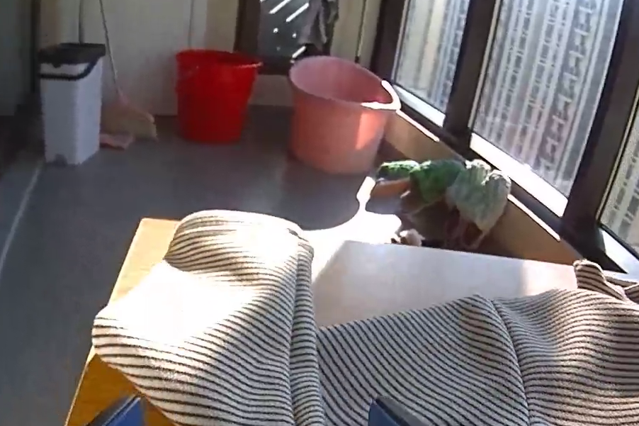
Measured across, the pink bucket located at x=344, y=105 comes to 0.36 m.
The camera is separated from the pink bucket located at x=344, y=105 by 1.74 m.
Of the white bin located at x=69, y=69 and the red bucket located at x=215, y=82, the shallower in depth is the white bin.
